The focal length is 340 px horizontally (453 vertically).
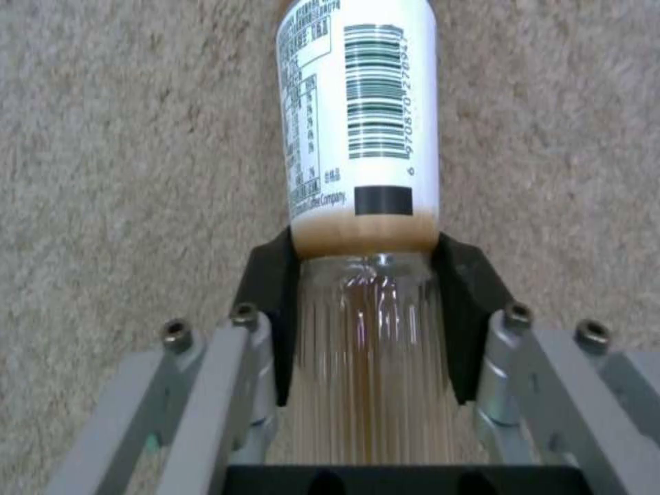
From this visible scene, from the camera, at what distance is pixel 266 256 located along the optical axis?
0.348 feet

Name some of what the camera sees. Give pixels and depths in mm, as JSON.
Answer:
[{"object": "green-capped bottle", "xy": [361, 171], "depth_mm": 99}]

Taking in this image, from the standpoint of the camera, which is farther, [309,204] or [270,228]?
[270,228]

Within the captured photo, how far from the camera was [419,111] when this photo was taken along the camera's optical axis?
0.337ft

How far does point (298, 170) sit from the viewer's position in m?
0.11

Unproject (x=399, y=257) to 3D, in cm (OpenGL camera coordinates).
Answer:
(2.1, -0.3, -10.3)

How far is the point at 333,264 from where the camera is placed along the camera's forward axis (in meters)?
0.11

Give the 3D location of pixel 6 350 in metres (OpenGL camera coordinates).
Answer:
(-0.146, -0.035, -0.150)

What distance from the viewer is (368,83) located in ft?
0.32

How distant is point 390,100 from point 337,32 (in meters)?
0.02

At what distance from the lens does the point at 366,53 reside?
0.10m

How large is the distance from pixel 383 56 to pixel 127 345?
0.473ft

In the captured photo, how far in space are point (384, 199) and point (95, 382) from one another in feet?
0.49

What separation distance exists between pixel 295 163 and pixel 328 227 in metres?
0.02

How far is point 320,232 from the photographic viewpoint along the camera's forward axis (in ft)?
0.35

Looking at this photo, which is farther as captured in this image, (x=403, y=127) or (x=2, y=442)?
(x=2, y=442)

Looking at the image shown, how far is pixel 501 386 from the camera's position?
83 mm
